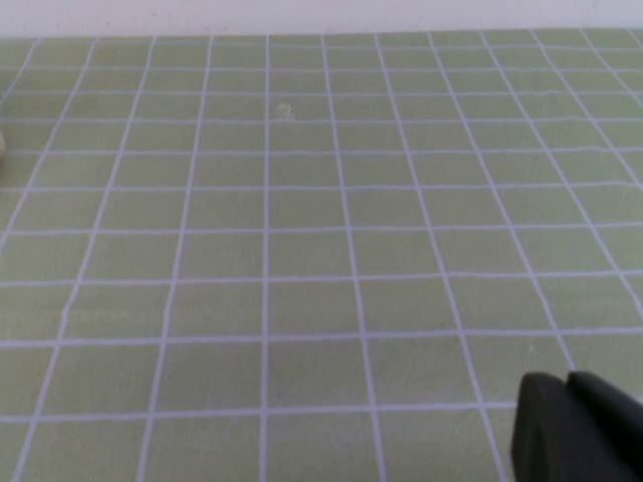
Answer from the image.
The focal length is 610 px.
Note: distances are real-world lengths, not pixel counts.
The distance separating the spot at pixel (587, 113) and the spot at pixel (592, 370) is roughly 22 cm.
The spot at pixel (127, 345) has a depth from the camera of 27 cm.
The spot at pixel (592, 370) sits 27 cm from the camera.
